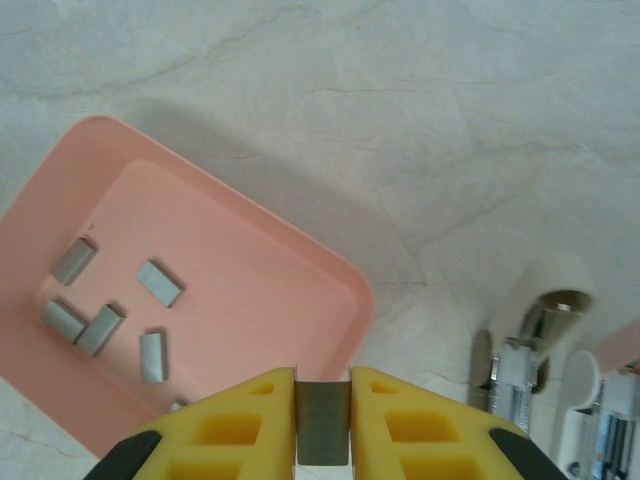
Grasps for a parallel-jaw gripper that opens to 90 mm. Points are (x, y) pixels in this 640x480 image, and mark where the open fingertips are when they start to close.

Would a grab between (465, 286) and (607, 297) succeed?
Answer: Yes

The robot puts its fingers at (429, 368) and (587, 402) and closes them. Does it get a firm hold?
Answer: No

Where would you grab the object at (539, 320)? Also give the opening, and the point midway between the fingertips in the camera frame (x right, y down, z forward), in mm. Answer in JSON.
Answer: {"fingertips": [[463, 319], [611, 327]], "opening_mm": 58, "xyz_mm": [91, 34, 160]}

